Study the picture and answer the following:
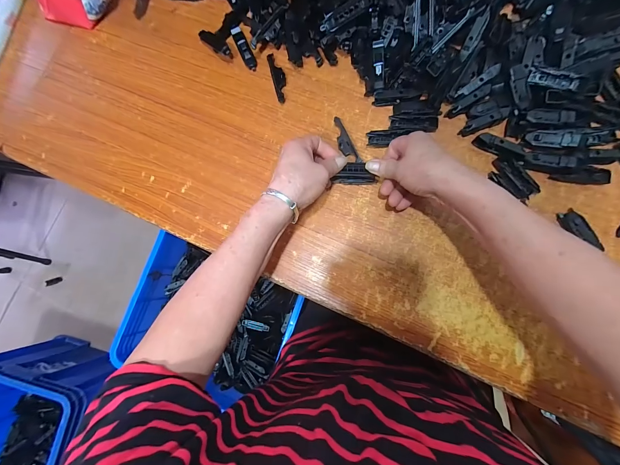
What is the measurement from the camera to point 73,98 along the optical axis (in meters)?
0.45

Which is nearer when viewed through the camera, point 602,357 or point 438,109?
point 602,357

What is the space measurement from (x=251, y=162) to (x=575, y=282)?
1.286 ft

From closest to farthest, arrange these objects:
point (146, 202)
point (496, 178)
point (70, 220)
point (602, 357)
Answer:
point (602, 357) < point (496, 178) < point (146, 202) < point (70, 220)

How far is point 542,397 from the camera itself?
327 millimetres

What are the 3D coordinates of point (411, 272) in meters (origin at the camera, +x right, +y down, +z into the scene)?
(0.138, 0.054, 0.368)

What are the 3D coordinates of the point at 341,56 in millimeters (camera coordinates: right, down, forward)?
(50, -276, 423)

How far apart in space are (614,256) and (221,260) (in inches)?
19.11

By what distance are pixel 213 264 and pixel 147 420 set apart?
0.444 feet

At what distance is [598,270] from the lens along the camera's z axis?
0.678 feet

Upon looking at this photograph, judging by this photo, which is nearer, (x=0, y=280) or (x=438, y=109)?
(x=438, y=109)

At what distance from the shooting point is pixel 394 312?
0.36 metres

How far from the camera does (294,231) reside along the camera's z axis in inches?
15.46

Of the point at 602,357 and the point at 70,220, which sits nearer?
the point at 602,357

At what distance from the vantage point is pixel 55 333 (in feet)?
3.35

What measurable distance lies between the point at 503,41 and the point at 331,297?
417 millimetres

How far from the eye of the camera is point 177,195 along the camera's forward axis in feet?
1.36

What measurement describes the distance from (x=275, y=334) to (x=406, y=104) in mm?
626

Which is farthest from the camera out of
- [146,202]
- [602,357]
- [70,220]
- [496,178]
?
[70,220]

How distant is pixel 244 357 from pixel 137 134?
0.58 m

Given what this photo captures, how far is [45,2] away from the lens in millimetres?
455

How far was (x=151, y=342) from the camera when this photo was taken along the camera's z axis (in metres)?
0.25

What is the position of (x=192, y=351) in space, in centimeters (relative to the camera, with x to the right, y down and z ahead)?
(-11.3, 11.4, 25.7)
